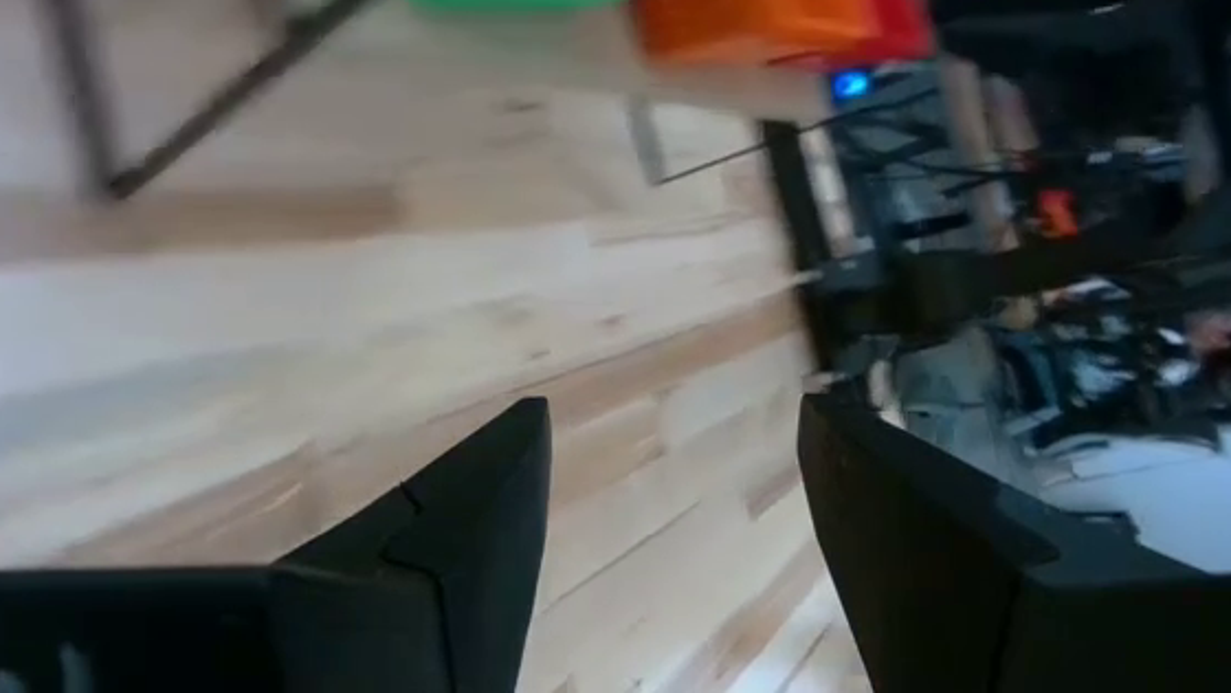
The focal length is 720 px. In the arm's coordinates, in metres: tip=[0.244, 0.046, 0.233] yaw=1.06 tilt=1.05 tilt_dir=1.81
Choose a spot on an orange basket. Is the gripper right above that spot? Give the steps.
Orange basket: pixel (781, 9)
Spot straight below the gripper: (111, 477)
Error right in the picture ~ 0.144 m
Error up in the picture ~ 0.185 m
Picture right, in the arm's axes = (cos(yaw), sin(yaw)) = (cos(1.06), sin(1.06)) = (0.489, 0.872)
Picture up, in the arm's axes = (-sin(yaw), cos(yaw)) = (-0.872, 0.489)
Move = error right * picture right + error up * picture up = 0.144 * (0.489, 0.872) + 0.185 * (-0.872, 0.489) = (-0.091, 0.216) m
New position = tip + move = (0.244, 0.046) + (-0.091, 0.216) = (0.153, 0.262) m
Distance to move = sqrt((-0.091)**2 + 0.216**2) = 0.234 m
Lined up (within 0.02 m)? 0.234 >= 0.02, so no
